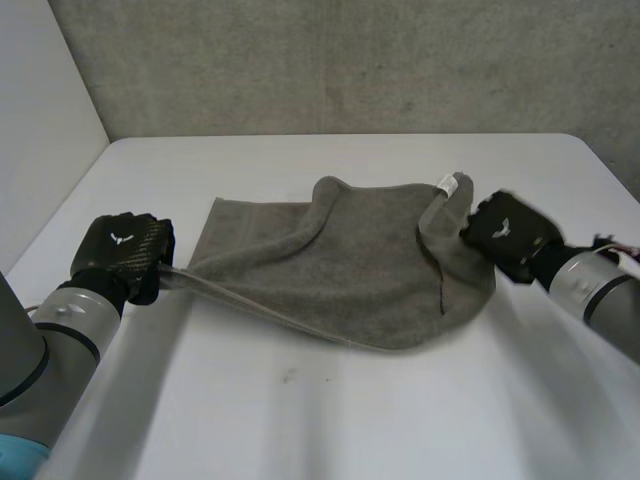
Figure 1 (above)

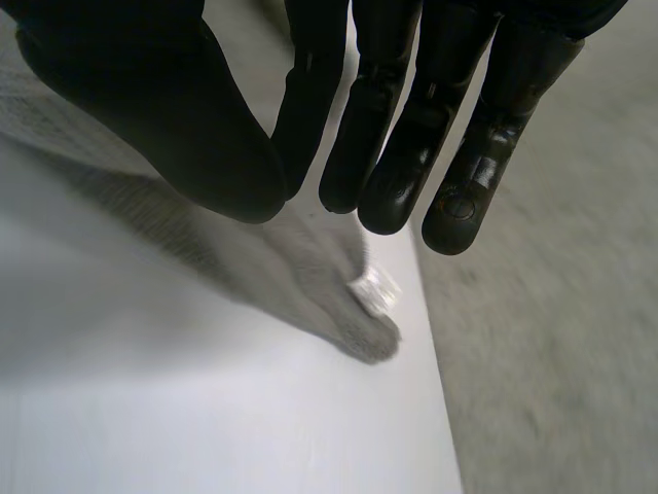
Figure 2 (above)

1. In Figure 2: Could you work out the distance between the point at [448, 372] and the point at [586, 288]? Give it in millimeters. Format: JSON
{"estimate_mm": 214}
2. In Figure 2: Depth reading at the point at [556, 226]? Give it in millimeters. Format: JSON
{"estimate_mm": 549}
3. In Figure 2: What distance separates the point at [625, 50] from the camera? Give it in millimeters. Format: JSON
{"estimate_mm": 546}
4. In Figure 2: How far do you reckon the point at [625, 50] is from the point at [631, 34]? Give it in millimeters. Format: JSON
{"estimate_mm": 23}
